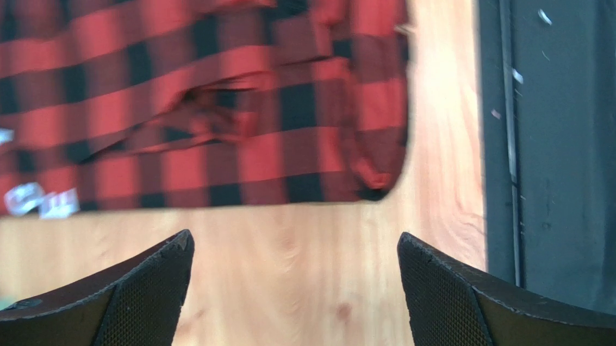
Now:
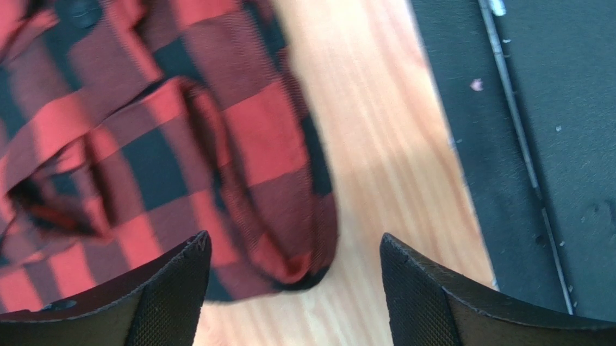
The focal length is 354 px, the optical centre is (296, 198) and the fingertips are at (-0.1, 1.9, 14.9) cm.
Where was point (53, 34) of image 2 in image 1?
[267, 10]
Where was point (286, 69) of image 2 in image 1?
[405, 73]
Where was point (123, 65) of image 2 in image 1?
[306, 41]
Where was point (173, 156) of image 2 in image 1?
[315, 102]
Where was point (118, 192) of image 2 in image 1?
[264, 114]
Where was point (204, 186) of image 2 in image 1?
[330, 124]
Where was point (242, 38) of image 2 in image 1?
[388, 50]
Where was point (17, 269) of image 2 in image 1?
[126, 156]
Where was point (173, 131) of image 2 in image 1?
[323, 87]
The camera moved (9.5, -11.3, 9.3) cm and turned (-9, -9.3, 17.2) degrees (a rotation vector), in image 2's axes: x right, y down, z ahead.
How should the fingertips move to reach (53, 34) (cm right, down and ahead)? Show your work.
In image 1: (267, 10)
Lens distortion: small
Corrected for the turn = (267, 10) rotated by (9, 9.3, -17.2) degrees = (256, -54)
Parallax in x = 256 - 53 = 203 px
Pixels from centre = 256 - 296 = -40 px
Depth = (focal length × move right - pixels from centre × move ahead) / parallax = (354 × 9.5 - (-40) × 9.3) / 203 = (3363 - (-372)) / 203 = 3735 / 203 = 18.4 cm
Right of the camera ≈ -12.8 cm
Down from the camera ≈ -8.6 cm
From the fingertips = (right, down, depth) - fingertips = (-12.8, -8.6, 18.4) - (-0.1, 1.9, 14.9) = (-12.7, -10.5, 3.5) cm
Between the fingers? no
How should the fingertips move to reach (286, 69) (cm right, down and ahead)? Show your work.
In image 1: (405, 73)
Lens distortion: small
Corrected for the turn = (405, 73) rotated by (9, 9.3, -17.2) degrees = (425, -44)
Parallax in x = 425 - 286 = 139 px
Pixels from centre = 425 - 296 = 129 px
Depth = (focal length × move right - pixels from centre × move ahead) / parallax = (354 × 9.5 - 129 × 9.3) / 139 = (3363 - 1199.7) / 139 = 2163.3 / 139 = 15.6 cm
Right of the camera = (x - centre x) × depth / focal length = (286 - 296) × 15.6 / 354 = -0.4 cm
Down from the camera = (y - centre y) × depth / focal length = (69 - 198) × 15.6 / 354 = -5.7 cm
From the fingertips = (right, down, depth) - fingertips = (-0.4, -5.7, 15.6) - (-0.1, 1.9, 14.9) = (-0.3, -7.6, 0.7) cm
Between the fingers? no
